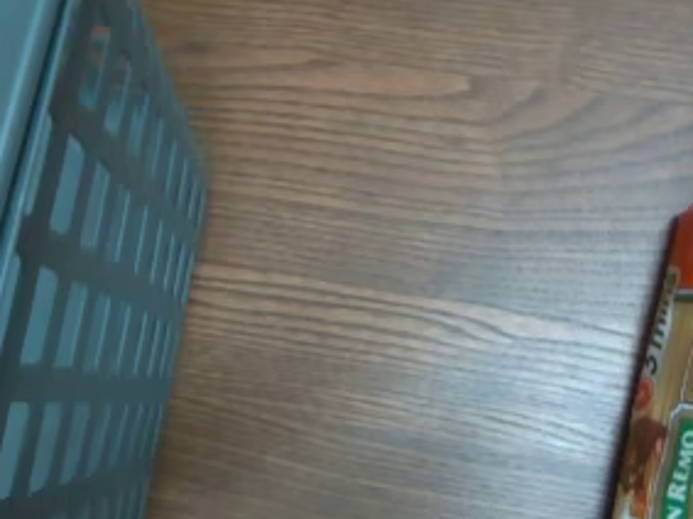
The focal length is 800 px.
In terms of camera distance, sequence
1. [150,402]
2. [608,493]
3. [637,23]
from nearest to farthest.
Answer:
[150,402] → [608,493] → [637,23]

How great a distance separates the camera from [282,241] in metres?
0.426

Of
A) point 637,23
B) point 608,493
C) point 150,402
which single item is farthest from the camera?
point 637,23

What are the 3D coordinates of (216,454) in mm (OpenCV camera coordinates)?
(-67, 101, 406)

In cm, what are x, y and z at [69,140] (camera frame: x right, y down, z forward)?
(-7.3, -3.1, 21.1)

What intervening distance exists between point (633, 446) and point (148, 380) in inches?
8.95

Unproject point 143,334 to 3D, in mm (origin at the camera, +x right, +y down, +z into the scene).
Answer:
(-84, 31, 328)

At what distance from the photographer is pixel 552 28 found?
436 mm

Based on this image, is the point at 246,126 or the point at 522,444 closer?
the point at 522,444

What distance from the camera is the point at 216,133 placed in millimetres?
441

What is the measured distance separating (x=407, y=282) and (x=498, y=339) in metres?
0.055

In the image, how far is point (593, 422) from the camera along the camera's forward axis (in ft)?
1.291

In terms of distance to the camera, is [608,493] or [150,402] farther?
[608,493]

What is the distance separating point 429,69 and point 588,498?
0.238 m

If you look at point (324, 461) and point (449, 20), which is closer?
point (324, 461)

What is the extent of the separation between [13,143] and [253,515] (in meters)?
0.289

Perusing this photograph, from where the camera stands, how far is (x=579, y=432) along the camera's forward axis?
1.290ft

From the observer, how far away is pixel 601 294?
0.406 m

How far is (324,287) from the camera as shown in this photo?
0.419 meters

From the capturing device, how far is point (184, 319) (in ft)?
1.341

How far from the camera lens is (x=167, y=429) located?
0.411 metres

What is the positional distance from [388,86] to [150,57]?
0.182 metres

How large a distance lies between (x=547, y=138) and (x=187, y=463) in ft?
0.834
